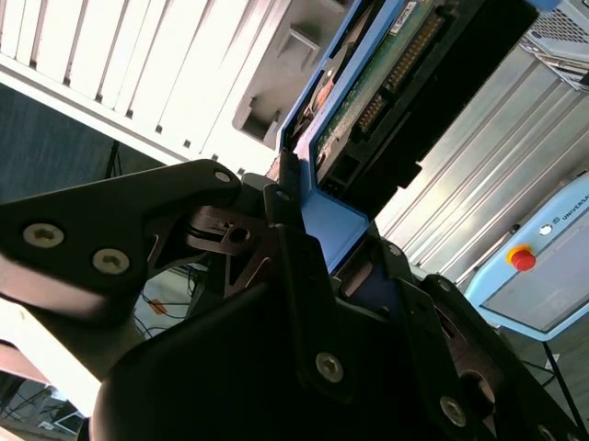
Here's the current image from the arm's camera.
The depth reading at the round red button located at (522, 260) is 19.7 inches.
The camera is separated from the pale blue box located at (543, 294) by 22.6 inches.
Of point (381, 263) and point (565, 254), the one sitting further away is point (565, 254).
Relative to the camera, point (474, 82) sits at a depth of 4.3 inches.
